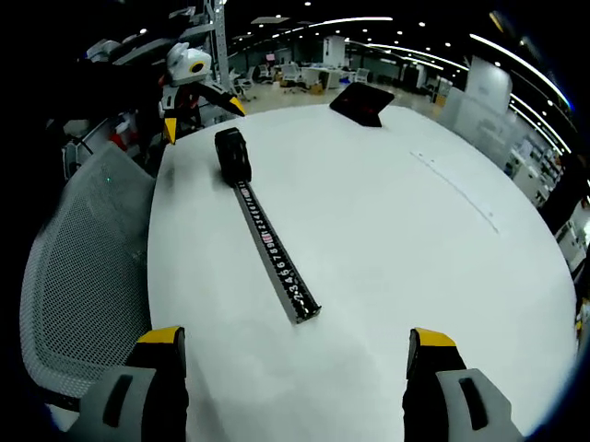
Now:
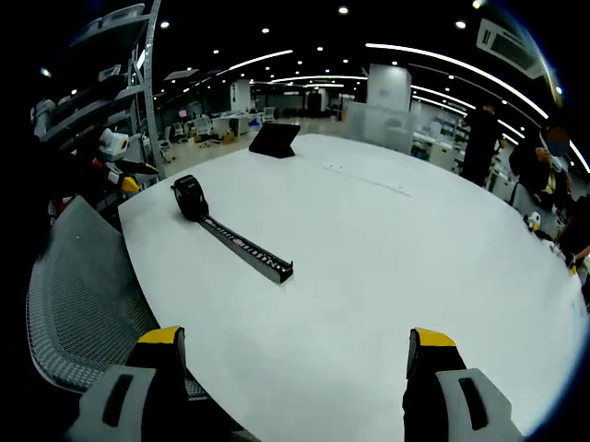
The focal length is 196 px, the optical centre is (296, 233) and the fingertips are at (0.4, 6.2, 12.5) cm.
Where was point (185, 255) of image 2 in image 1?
[203, 231]
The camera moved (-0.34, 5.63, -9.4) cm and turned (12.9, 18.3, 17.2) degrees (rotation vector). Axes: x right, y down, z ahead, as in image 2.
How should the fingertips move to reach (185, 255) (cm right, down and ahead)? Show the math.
Same point in image 1: (203, 231)
Lens distortion: significant, but it mostly cancels in the depth
With the camera's turn undone = (203, 231) rotated by (-12.9, -18.3, -17.2) degrees = (115, 329)
Shift in y = 329 - 255 = 74 px
Pixels from centre = 329 - 233 = 96 px
Depth = (focal length * move down - pixels from centre * move ahead) / shift = (196 * 5.63 - 96 * (-9.4)) / 74 = (1103.48 - (-902.4)) / 74 = 2005.88 / 74 = 27.1 cm
Right of the camera ~ -17.5 cm
Down from the camera ~ 3.4 cm
From the fingertips = (right, down, depth) - fingertips = (-17.5, 3.4, 27.1) - (0.4, 6.2, 12.5) = (-17.9, -2.8, 14.6) cm
Between the fingers? no
